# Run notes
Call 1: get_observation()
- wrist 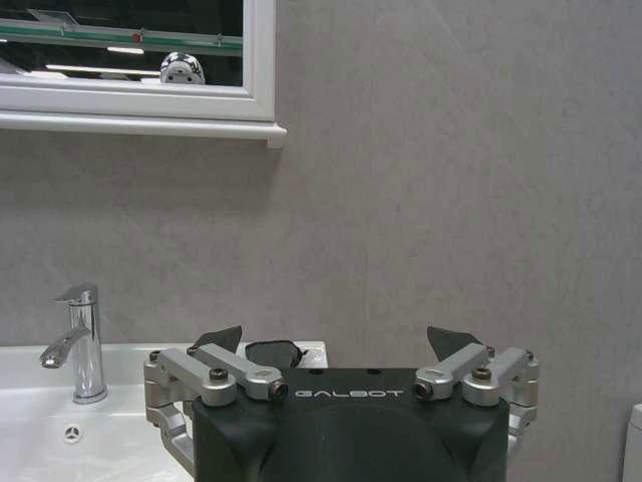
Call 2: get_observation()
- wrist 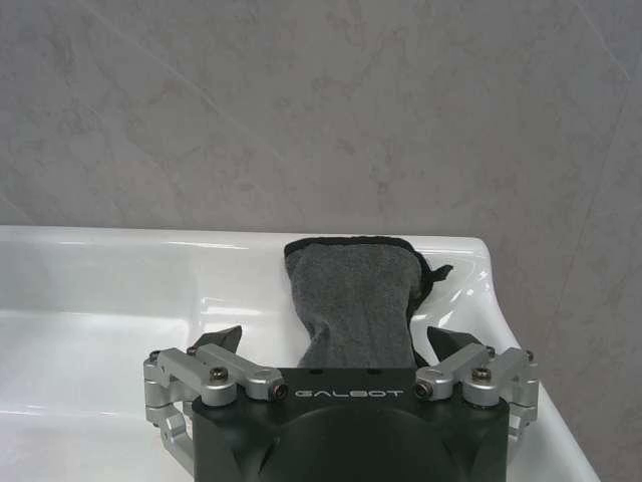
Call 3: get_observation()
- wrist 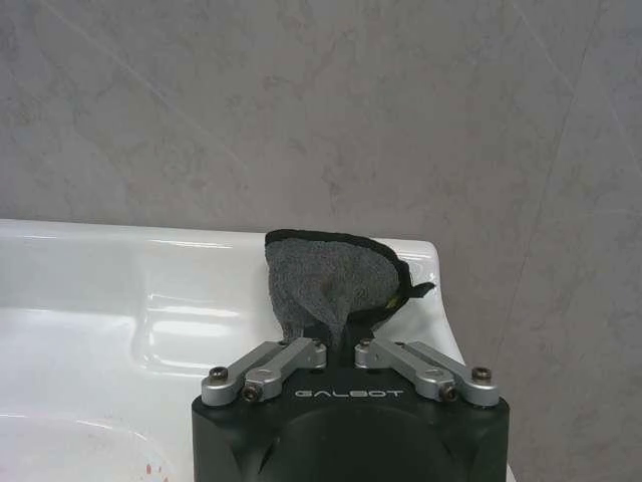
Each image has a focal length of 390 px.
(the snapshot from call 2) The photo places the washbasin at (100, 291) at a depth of 31.6 centimeters.
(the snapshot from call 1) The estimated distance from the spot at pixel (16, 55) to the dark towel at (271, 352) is 63.7 centimeters.
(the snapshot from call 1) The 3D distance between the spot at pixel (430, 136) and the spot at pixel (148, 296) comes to 61.3 centimeters.
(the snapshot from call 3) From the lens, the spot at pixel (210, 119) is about 28.0 centimeters away.
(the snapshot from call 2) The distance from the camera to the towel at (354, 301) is 23.7 centimeters.
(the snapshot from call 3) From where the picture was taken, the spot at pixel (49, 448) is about 23.6 centimeters away.
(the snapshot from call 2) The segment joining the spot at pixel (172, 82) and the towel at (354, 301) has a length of 19.2 centimeters.
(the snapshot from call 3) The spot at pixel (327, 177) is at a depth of 29.6 centimeters.
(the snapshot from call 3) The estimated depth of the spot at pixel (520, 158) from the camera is 28.8 centimeters.
